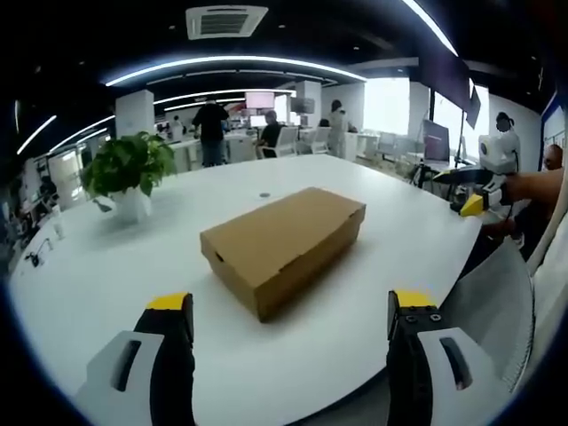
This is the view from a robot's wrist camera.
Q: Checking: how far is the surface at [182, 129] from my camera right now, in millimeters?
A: 4458 mm
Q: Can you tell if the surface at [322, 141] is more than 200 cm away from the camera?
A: Yep
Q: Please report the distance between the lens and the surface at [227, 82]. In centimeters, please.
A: 494.1 cm
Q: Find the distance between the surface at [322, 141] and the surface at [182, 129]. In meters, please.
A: 4.106 m
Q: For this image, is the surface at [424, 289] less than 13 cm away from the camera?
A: Nope
